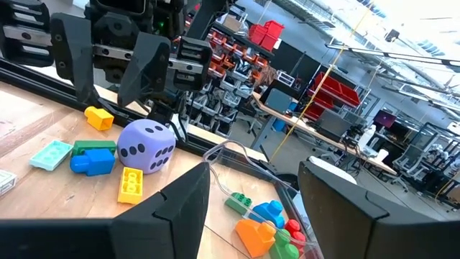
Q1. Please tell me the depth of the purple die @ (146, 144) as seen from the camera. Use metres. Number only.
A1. 0.413

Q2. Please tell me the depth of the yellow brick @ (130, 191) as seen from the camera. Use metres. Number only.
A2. 0.359

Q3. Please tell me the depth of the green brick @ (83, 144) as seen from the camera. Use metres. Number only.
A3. 0.385

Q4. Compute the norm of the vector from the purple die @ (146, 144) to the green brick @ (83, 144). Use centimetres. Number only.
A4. 10.0

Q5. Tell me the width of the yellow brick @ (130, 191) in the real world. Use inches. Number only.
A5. 1.3

